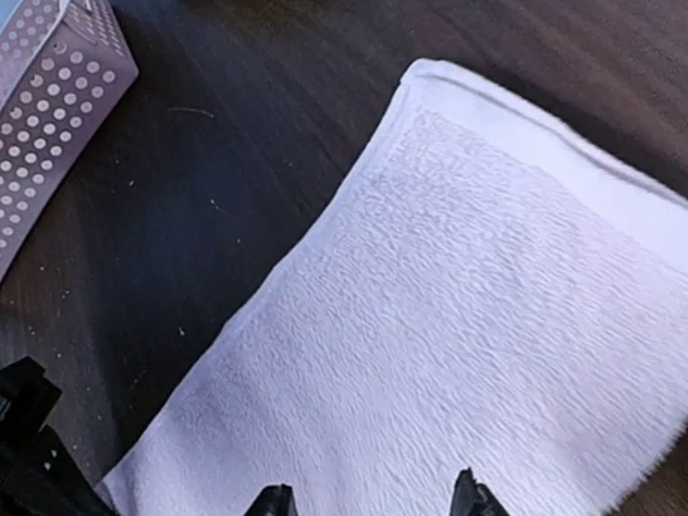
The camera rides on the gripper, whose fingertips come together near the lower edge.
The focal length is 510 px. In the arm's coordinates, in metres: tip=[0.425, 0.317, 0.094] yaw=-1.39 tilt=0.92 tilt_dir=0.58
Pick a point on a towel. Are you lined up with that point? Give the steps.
Towel: pixel (503, 307)
Where the gripper would land, going straight down: (477, 480)
Gap right in the image ≈ 0.015 m
Gap up in the image ≈ 0.057 m
Image right, in the arm's axes = (cos(yaw), sin(yaw)) = (cos(-1.39), sin(-1.39)) = (0.180, -0.984)
Image up, in the arm's axes = (-sin(yaw), cos(yaw)) = (0.984, 0.180)
Move = gap right × image right + gap up × image up = 0.015 × (0.180, -0.984) + 0.057 × (0.984, 0.180) = (0.059, -0.004) m
Target = tip + move = (0.425, 0.317) + (0.059, -0.004) = (0.484, 0.313) m
Length of the move = √(0.059² + (-0.004)²) = 0.059 m
Lined up (within 0.02 m)? 0.059 ≥ 0.02, so no
